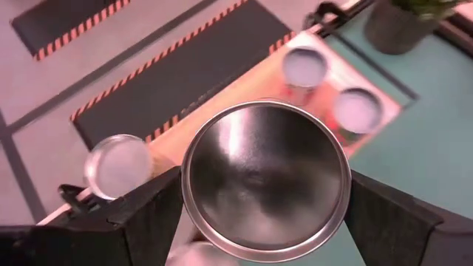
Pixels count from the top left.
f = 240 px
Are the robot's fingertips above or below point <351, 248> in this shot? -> above
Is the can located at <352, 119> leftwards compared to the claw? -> no
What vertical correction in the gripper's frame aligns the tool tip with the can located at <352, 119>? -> down: 2.5 cm
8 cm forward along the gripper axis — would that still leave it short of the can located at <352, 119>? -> yes
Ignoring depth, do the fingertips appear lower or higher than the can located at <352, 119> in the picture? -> lower
